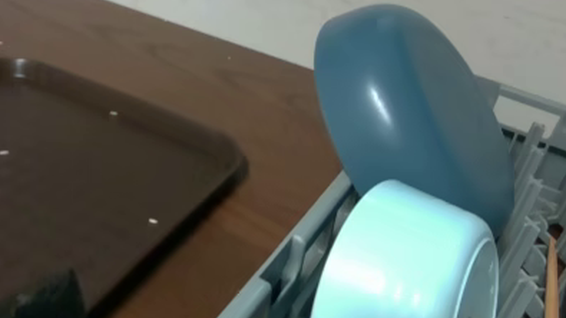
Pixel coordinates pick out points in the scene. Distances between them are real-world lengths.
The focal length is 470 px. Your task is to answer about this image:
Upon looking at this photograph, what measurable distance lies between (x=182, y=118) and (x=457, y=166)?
287 mm

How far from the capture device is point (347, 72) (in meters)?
0.266

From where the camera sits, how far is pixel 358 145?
0.255 metres

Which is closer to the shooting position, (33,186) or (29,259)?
(29,259)

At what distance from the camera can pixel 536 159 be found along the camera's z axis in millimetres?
424

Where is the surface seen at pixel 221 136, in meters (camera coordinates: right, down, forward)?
(-0.057, -0.021, 0.445)

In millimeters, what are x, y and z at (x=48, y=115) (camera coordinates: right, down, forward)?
(-214, -41, 445)

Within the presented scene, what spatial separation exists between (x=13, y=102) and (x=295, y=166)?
0.271m

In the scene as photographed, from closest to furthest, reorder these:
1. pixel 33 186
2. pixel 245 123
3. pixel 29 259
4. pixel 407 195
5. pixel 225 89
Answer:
pixel 407 195 < pixel 29 259 < pixel 33 186 < pixel 245 123 < pixel 225 89

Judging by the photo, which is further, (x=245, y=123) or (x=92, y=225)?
(x=245, y=123)

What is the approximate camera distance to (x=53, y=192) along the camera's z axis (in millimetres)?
361

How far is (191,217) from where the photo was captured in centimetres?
35.7

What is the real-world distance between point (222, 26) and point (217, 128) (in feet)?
0.875

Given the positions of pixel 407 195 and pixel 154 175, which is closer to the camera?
pixel 407 195

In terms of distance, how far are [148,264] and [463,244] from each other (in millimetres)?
213

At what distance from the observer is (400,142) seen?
25.0 centimetres

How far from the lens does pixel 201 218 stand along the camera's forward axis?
0.363 m

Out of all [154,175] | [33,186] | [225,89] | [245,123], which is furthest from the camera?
[225,89]

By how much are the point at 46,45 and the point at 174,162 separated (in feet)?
0.955

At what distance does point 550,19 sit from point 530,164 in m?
0.196

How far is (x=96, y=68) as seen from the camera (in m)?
0.552

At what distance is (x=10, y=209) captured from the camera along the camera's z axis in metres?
0.340

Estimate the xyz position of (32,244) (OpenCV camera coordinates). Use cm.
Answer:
(-16.0, 5.4, 31.7)
